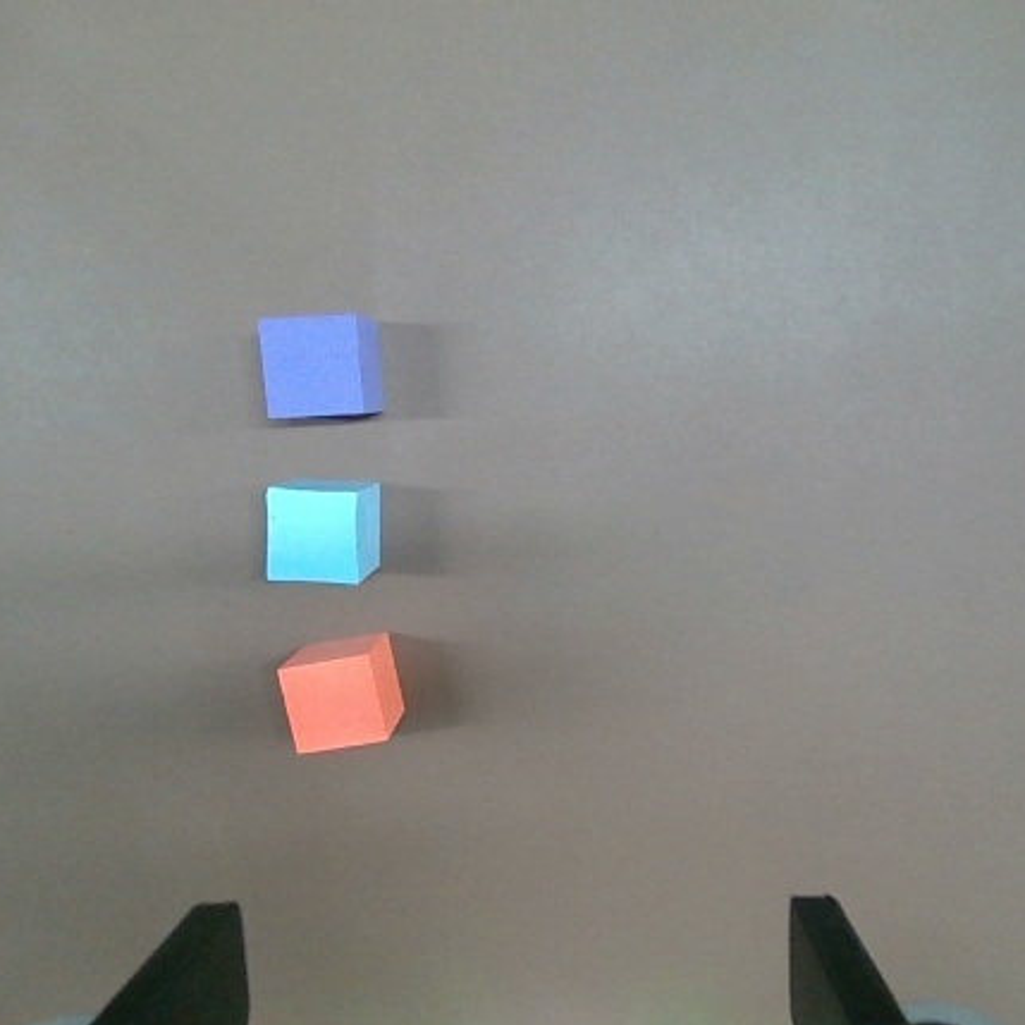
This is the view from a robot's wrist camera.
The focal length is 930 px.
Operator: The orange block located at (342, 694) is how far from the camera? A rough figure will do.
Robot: 607 mm.
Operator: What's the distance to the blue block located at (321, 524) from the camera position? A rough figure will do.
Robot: 583 mm.
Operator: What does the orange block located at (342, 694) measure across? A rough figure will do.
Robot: 76 mm.
